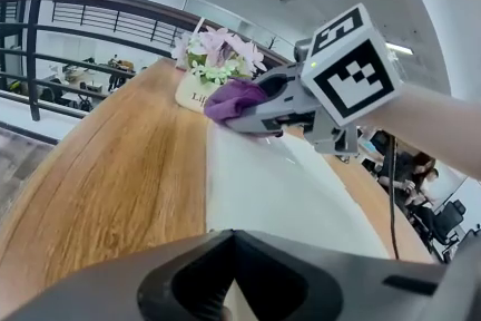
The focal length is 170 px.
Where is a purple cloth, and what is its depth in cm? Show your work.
Location: (236, 95)
Edge pixels: (206, 114), (256, 85)
Size in the image = √((256 - 206)² + (114 - 85)²) = 58 px
True size ≈ 7.6 cm
Depth = focal length · true size / size in the image = 170 · 7.6 / 58 = 22.3 cm
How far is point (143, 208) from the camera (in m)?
0.159
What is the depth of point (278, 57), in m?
0.913
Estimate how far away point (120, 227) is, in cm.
13.3
